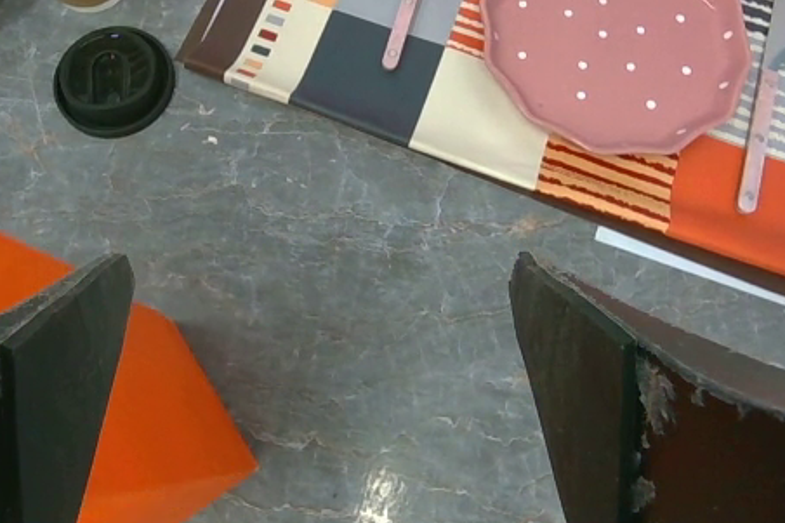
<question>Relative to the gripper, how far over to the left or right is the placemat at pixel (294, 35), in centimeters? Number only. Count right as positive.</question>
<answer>-2.2</answer>
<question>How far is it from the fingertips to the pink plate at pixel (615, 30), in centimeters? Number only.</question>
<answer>44.1</answer>
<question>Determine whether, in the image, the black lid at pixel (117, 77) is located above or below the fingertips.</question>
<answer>above</answer>
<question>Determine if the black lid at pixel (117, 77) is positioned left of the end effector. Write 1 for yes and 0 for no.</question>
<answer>1</answer>
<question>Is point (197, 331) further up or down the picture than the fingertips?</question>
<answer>down</answer>
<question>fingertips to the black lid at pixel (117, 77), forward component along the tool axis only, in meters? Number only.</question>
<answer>0.296</answer>
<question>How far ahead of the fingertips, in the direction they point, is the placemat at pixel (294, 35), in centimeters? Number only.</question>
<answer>33.9</answer>
